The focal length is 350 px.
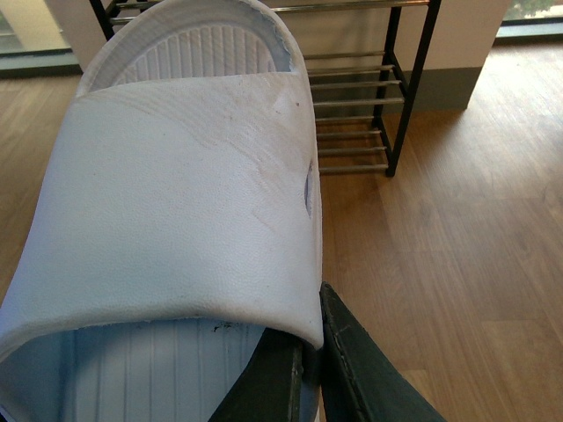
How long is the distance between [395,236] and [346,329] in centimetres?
62.4

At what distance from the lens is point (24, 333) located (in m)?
0.07

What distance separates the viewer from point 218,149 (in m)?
0.08

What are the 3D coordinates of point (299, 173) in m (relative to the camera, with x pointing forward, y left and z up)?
(0.090, -0.005, 0.011)

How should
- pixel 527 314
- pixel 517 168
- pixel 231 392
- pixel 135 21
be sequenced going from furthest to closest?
1. pixel 517 168
2. pixel 527 314
3. pixel 135 21
4. pixel 231 392

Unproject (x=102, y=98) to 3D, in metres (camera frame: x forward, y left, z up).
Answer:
(0.092, 0.048, 0.031)

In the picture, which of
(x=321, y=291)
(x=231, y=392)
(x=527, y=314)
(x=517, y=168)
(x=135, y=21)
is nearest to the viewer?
(x=231, y=392)

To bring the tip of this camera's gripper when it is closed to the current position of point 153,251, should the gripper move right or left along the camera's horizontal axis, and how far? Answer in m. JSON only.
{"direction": "left", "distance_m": 0.033}

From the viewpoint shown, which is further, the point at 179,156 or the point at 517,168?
the point at 517,168

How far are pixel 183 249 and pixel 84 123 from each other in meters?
0.05

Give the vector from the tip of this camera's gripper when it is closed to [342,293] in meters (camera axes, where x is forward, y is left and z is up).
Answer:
(0.498, -0.096, -0.111)

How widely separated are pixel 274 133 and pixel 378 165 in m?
0.73

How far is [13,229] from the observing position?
2.414ft

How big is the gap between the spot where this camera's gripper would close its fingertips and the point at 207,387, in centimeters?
4.2

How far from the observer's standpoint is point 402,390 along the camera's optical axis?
0.06 m

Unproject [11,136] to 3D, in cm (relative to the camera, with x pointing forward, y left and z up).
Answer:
(95.4, 74.2, 21.6)

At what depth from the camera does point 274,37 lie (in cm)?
11.3

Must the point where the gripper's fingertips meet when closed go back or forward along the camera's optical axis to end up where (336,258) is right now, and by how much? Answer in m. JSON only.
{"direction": "forward", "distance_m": 0.541}

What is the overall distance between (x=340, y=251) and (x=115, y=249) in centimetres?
60.1

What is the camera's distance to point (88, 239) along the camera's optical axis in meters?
0.07

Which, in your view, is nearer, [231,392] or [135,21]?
[231,392]

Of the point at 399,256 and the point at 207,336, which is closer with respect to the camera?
the point at 207,336

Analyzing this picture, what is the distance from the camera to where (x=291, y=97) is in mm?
97

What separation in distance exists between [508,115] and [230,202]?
1.03m

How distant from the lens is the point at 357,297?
0.59m

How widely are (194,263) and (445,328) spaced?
0.58m

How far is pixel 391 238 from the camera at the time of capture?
0.66 m
